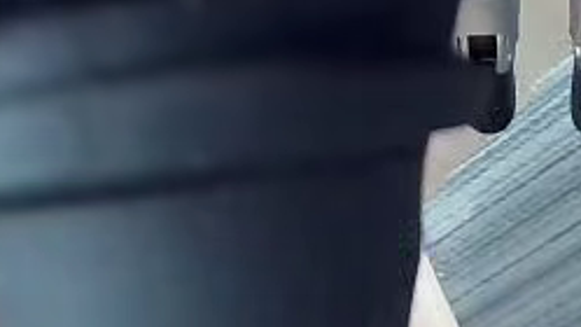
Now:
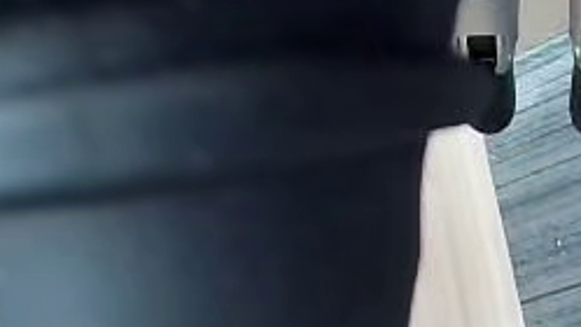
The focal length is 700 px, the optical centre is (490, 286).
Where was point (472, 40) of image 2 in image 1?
on the gripper
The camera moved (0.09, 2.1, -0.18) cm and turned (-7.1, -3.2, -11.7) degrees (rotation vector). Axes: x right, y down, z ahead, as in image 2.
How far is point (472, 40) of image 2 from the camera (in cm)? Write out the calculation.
Match in image 1: it moves with the camera, so can't triangulate
Depth by eye ≈ 14.6 cm
